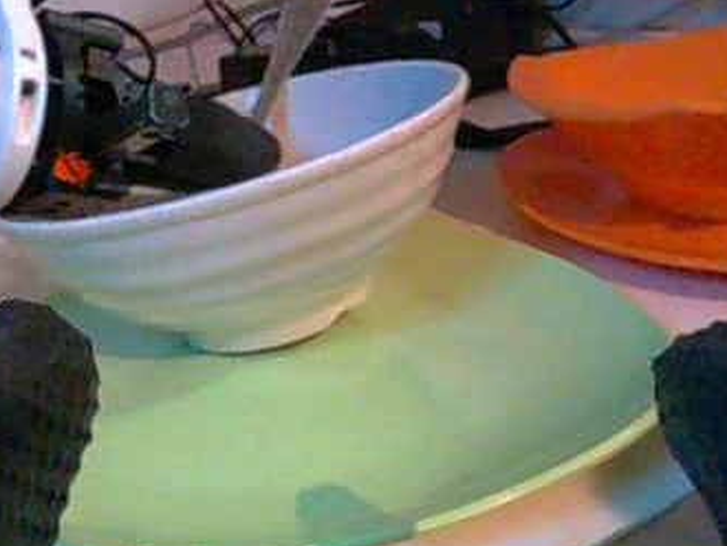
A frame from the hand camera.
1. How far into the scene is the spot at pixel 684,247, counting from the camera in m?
Roughly 0.335 meters.
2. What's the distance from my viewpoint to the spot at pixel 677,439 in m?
About 0.101 meters from the camera.
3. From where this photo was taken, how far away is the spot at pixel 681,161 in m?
Approximately 0.330 meters.
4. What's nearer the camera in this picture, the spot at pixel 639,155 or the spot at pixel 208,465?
The spot at pixel 208,465 is closer to the camera.
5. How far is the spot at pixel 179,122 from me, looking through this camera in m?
0.281 meters from the camera.
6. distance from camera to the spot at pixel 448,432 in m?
It's 0.232 meters away.
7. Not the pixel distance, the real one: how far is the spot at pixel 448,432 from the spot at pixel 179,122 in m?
Just about 0.132 meters.
